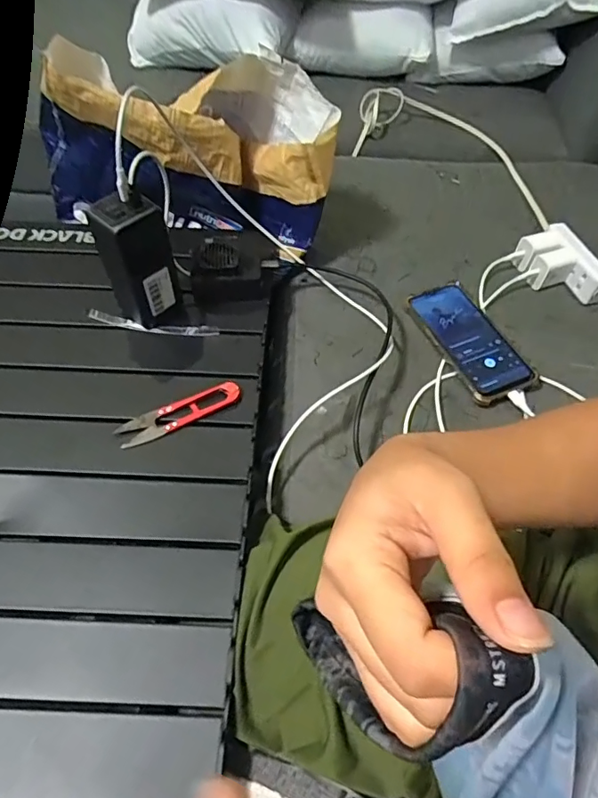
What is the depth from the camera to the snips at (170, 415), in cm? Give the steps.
Opposite edges: (120, 445), (241, 390)
True size across the view ≈ 12.6 cm
Size in the image = √((241 − 120)² + (445 − 390)²) = 133 px
Focal length ≈ 520 px
Distance from the camera = focal length × true size ÷ size in the image = 520 × 12.6 ÷ 133 = 49.3 cm
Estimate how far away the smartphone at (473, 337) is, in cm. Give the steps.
Opposite edges: (426, 291), (506, 395)
True size across the view ≈ 15.1 cm
Size in the image = √((506 − 426)² + (395 − 291)²) = 131 px
Distance from the camera = focal length × true size ÷ size in the image = 520 × 15.1 ÷ 131 = 59.9 cm
